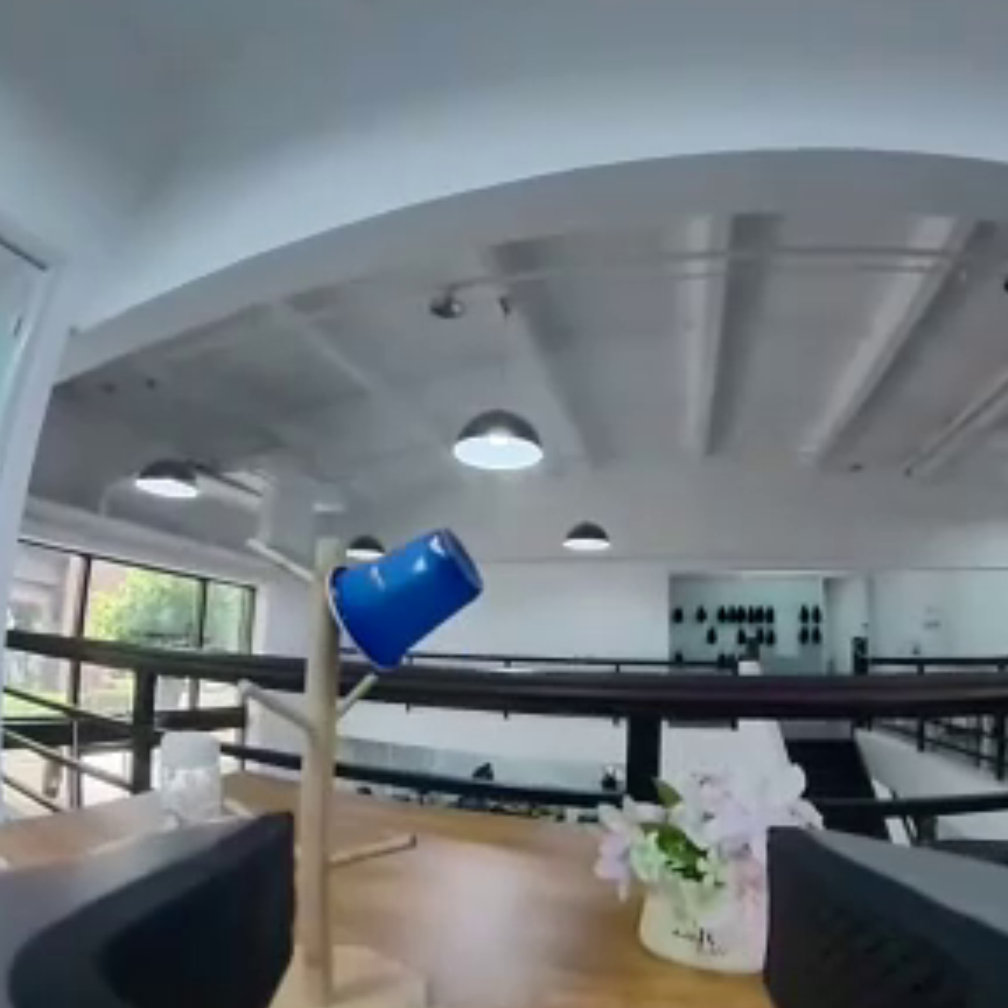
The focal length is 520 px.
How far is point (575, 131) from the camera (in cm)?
109.1
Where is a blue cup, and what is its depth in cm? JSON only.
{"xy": [390, 600], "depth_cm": 29.4}
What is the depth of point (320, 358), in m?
4.125
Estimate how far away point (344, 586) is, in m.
0.299
